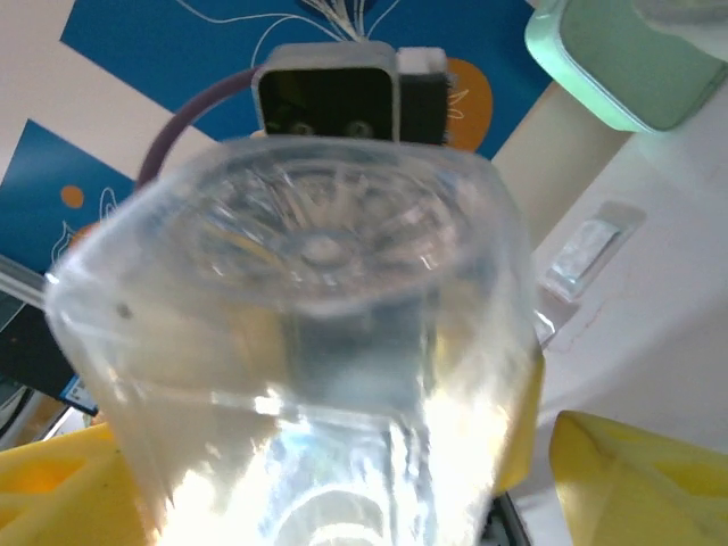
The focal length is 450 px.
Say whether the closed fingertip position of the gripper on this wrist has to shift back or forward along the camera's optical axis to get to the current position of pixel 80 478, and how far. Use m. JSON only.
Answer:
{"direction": "back", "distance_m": 0.028}

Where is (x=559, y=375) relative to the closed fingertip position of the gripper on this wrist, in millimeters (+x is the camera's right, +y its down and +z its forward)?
(230, 87, 427)

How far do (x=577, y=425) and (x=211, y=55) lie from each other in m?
0.695

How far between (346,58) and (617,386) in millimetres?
446

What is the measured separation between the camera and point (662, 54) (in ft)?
1.717

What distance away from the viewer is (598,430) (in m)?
0.081

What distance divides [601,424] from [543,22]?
0.585m

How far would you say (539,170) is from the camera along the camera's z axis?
28.15 inches

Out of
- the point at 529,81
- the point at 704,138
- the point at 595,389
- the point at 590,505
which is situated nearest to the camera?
the point at 590,505

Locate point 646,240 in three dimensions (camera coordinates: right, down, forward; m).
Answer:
(0.331, -0.038, 0.515)

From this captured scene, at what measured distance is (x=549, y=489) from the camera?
45.1 cm

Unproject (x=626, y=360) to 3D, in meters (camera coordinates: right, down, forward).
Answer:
(0.270, 0.089, 0.453)

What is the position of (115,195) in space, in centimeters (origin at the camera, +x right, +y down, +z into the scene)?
(-39.2, -12.4, 70.6)

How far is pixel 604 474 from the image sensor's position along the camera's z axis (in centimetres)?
7.5

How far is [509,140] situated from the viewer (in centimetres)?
69.5

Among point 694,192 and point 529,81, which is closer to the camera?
point 694,192

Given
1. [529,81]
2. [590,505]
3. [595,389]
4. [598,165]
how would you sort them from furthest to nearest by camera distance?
1. [598,165]
2. [529,81]
3. [595,389]
4. [590,505]

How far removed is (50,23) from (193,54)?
0.195 metres

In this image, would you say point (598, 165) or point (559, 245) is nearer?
point (559, 245)

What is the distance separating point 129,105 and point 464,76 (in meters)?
0.498

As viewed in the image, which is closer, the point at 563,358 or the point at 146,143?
the point at 563,358

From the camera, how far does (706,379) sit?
1.234ft

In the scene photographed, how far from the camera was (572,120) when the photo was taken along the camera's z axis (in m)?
0.688

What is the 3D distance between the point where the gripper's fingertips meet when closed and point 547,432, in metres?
0.470

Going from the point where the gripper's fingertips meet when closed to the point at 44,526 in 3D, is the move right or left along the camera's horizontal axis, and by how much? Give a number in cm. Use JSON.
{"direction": "left", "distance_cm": 4.1}

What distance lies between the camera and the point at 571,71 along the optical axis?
1.758ft

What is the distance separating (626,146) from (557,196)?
0.124 meters
